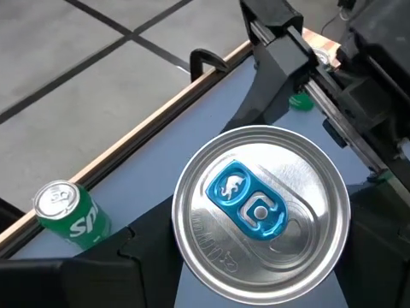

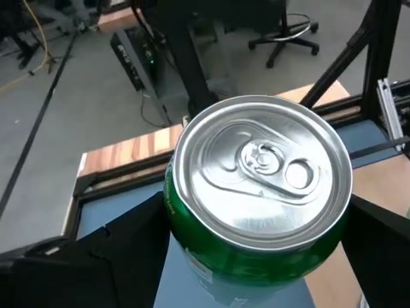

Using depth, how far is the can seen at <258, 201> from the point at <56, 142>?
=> Roughly 2.724 m.
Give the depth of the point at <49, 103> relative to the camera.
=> Close to 3.028 m.
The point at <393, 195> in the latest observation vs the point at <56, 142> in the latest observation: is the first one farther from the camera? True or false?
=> false
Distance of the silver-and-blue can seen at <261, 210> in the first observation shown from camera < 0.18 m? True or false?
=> true
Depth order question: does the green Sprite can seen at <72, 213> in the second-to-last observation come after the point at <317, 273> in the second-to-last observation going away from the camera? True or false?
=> true
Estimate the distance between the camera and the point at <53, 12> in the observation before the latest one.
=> The camera is 2.311 m from the point at <53, 12> in the observation before the latest one.
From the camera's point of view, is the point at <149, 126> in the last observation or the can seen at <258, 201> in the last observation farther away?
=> The point at <149, 126> in the last observation, by depth.
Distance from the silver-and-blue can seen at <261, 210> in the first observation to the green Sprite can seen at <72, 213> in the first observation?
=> Approximately 0.337 m.
